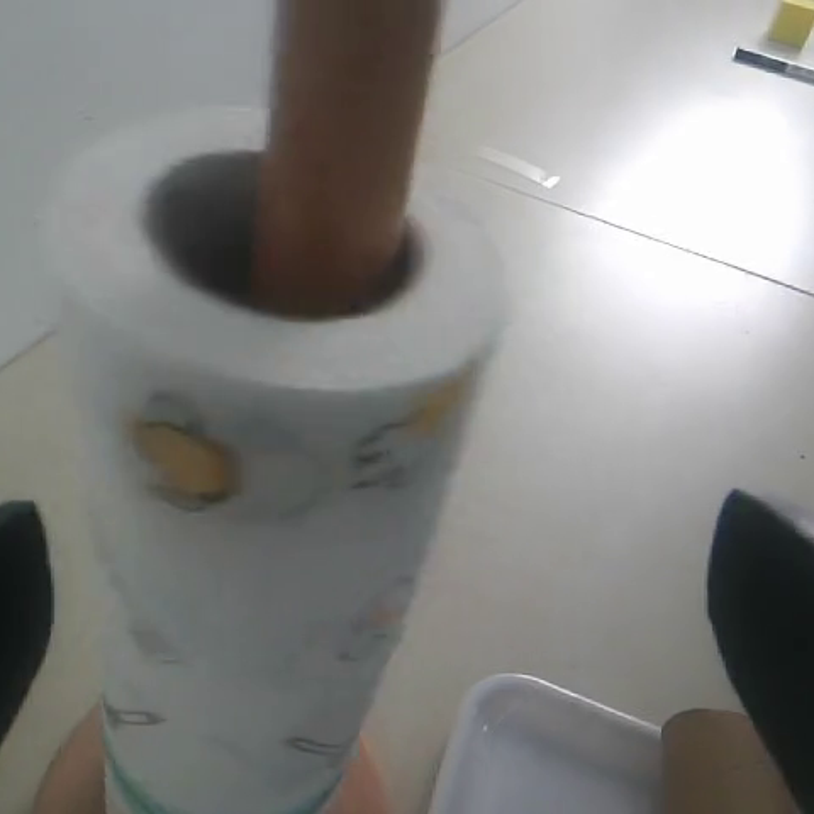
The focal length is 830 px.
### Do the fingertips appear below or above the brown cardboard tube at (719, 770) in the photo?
The fingertips appear above the brown cardboard tube at (719, 770) in the photo.

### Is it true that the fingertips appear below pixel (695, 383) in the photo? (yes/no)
Yes.

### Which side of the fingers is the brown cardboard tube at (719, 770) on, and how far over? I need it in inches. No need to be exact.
Roughly 5 in right.

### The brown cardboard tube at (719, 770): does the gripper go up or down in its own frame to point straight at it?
It's down in the gripper's frame.

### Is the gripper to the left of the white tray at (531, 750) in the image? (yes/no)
yes

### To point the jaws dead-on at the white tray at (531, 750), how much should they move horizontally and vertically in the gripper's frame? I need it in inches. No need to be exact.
Move the gripper 2 in right and 8 in down.

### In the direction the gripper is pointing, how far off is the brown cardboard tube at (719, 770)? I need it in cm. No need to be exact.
Around 14 cm to go.

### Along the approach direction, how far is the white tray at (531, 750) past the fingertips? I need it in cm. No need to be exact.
18 cm forward.

